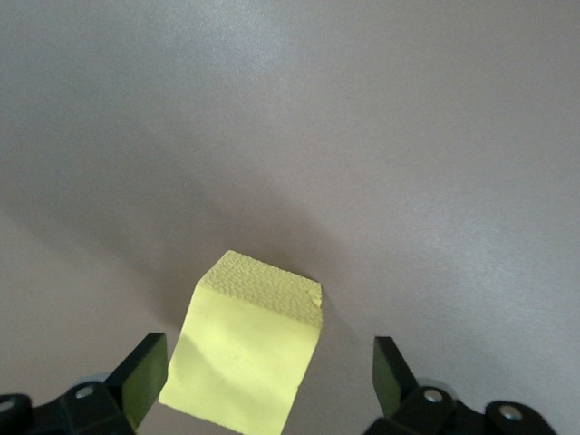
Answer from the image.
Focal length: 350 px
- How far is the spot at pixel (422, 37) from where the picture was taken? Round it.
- approximately 0.19 meters
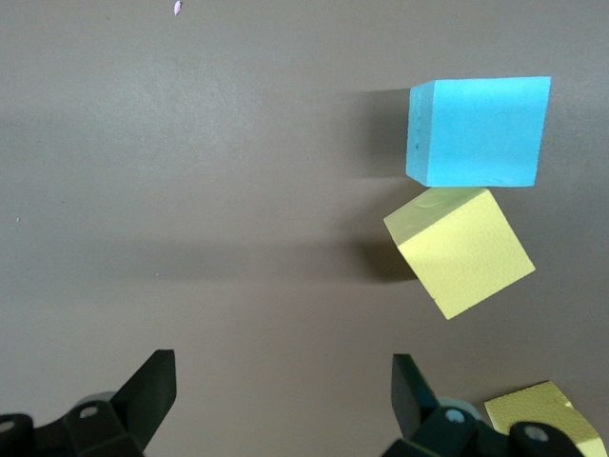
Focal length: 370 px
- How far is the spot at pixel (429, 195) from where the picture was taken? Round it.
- approximately 0.26 meters
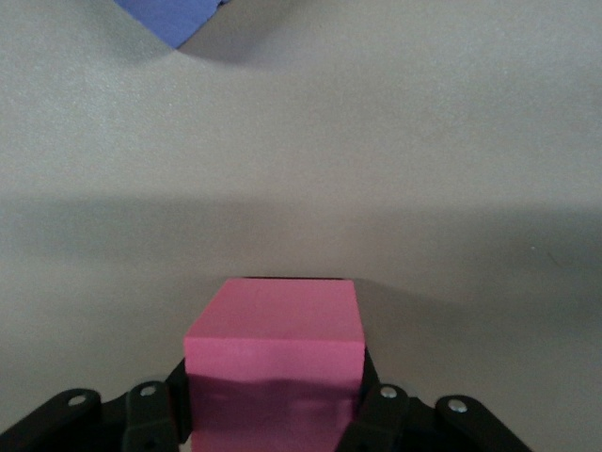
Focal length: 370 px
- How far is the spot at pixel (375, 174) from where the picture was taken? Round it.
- approximately 0.17 meters
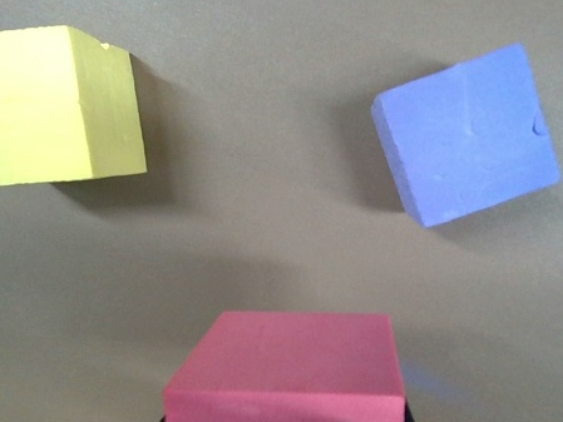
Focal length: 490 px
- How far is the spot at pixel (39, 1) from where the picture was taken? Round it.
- approximately 0.27 meters
